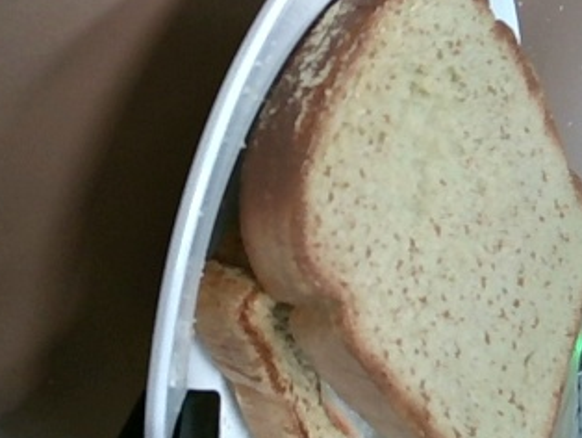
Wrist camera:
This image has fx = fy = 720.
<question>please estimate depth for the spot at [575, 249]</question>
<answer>Around 0.230 metres</answer>
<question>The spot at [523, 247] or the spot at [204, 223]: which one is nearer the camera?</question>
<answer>The spot at [204, 223]</answer>
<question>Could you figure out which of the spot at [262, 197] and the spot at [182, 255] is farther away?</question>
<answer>The spot at [262, 197]</answer>
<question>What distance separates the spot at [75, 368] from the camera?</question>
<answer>Around 0.160 metres</answer>
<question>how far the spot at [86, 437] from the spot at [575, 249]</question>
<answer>Around 0.154 metres</answer>
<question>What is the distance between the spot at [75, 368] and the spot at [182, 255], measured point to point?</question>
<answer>Around 0.059 metres</answer>
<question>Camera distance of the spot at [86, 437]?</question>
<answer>Around 0.168 metres</answer>
